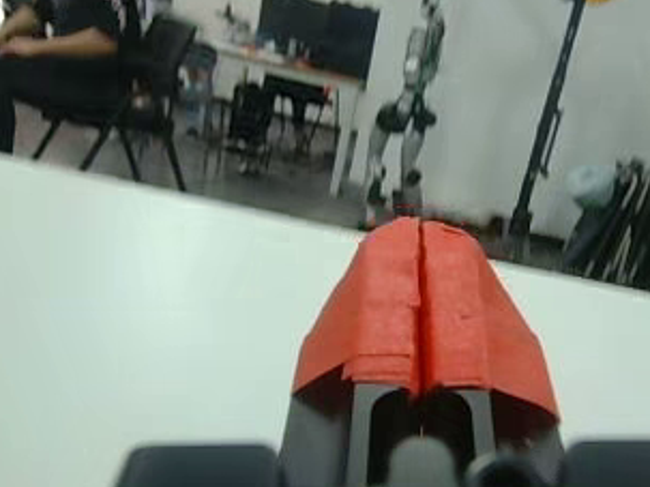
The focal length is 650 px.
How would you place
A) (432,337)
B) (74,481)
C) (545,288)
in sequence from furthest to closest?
(545,288) > (74,481) > (432,337)

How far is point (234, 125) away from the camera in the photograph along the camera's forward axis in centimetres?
405.3

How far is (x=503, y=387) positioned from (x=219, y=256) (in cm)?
46.7

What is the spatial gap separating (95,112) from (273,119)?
1640mm

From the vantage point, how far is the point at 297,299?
479 millimetres

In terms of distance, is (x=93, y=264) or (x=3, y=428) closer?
(x=3, y=428)

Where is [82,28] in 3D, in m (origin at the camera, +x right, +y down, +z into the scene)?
(-0.824, -0.734, 2.453)

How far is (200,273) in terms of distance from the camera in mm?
499

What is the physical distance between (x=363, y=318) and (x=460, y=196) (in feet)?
11.388

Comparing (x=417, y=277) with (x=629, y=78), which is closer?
(x=417, y=277)

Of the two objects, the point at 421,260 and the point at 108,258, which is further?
the point at 108,258

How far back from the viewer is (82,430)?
0.298 m

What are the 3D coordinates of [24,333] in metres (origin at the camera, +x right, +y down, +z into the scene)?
(-0.160, 0.049, 0.371)

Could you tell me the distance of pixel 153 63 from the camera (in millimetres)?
2625

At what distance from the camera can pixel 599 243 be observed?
98.19 inches

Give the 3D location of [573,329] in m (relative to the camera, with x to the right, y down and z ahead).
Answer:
(0.205, 0.070, 0.509)

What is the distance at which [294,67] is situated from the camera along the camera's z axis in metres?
3.451

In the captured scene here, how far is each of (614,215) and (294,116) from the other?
2226mm

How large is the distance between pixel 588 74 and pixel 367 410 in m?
3.469

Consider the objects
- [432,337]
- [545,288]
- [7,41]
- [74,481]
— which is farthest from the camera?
[7,41]

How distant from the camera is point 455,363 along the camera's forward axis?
87mm

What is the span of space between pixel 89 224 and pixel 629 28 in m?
3.226

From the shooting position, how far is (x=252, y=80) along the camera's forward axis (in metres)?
3.971
